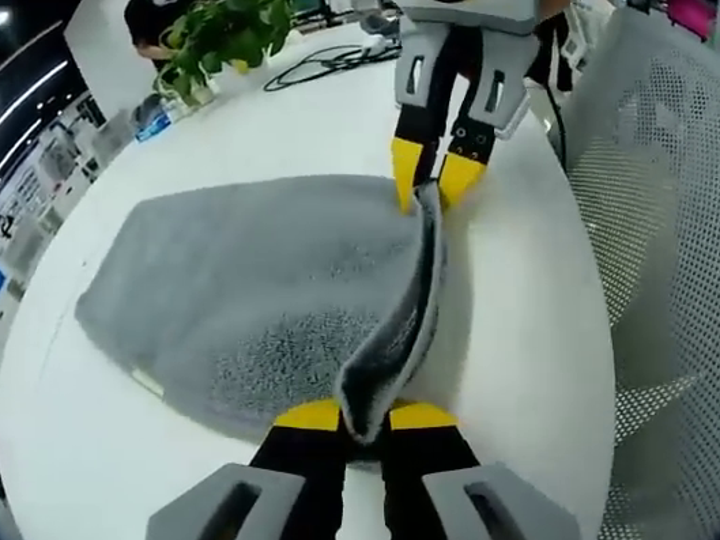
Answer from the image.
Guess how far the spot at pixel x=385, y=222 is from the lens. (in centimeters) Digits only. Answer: 17.5
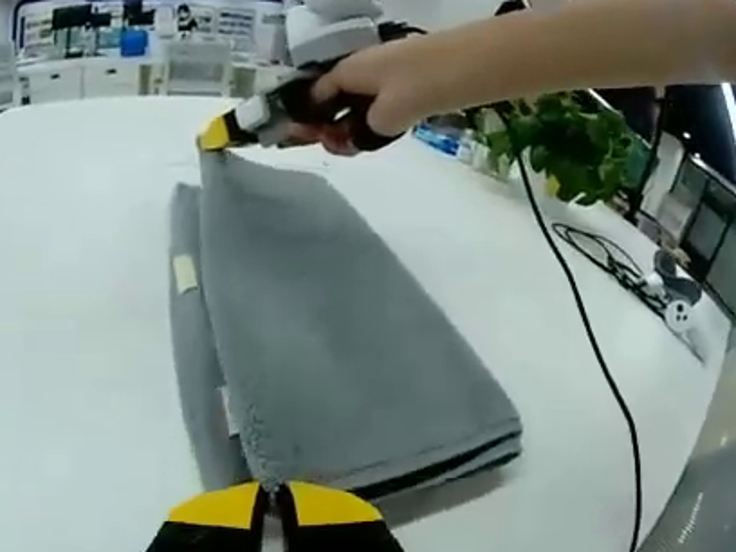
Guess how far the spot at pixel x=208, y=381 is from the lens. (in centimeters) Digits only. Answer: 18.3
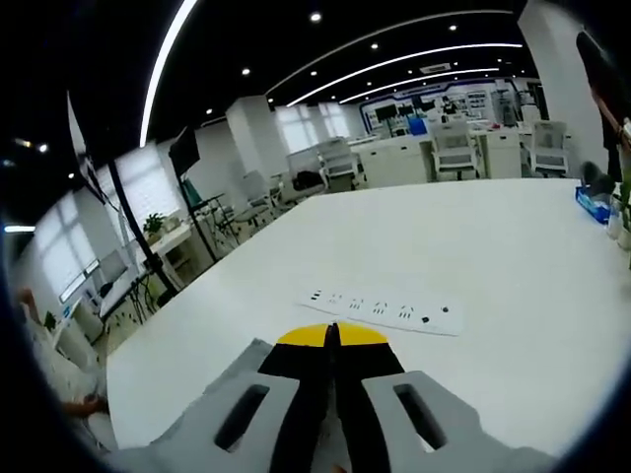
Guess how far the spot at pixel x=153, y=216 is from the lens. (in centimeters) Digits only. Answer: 224.2
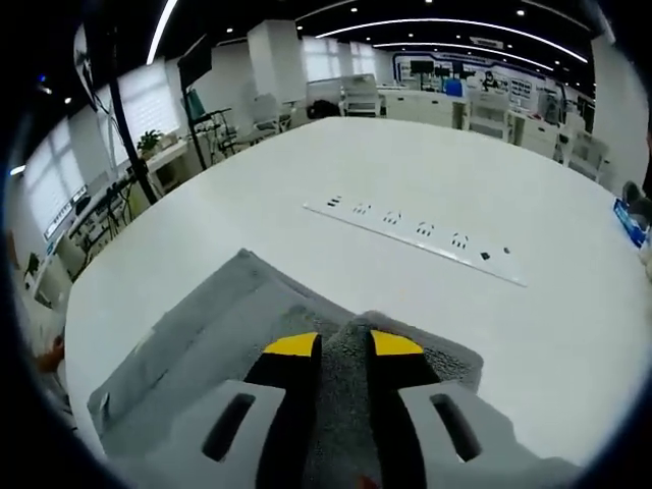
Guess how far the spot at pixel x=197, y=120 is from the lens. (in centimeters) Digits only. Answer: 123.6
